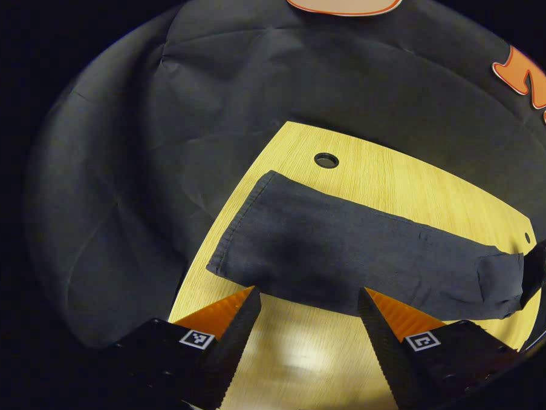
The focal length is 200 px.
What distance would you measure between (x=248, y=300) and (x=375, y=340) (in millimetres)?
93

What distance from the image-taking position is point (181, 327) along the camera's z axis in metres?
0.072

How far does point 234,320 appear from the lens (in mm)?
95

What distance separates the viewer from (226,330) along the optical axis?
81 millimetres

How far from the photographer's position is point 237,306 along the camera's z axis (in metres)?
0.112

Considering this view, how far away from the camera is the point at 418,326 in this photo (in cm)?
6.1

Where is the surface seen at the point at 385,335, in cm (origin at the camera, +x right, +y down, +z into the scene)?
(5.4, 7.8, 6.6)

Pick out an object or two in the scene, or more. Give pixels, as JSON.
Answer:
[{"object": "wooden table", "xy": [407, 191]}]

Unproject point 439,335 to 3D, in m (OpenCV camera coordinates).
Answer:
(0.072, 0.070, 0.043)

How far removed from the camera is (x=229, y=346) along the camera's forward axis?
74 mm

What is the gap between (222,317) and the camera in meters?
0.095

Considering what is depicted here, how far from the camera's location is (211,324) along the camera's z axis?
8.4 cm
